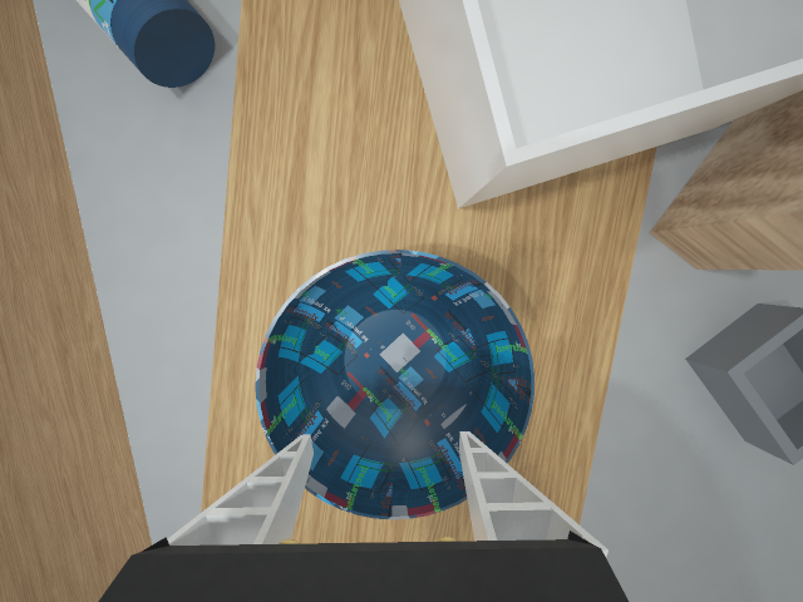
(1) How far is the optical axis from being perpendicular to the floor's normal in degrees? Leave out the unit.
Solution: 84
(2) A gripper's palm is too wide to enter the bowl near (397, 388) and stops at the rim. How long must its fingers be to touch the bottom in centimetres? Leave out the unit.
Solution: 5.1
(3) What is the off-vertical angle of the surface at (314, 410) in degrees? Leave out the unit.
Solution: 38
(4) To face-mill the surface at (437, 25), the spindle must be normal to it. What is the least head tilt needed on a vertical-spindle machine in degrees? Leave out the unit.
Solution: 90
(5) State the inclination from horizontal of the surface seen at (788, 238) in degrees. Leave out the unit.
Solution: 90
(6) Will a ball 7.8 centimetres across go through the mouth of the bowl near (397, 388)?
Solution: yes
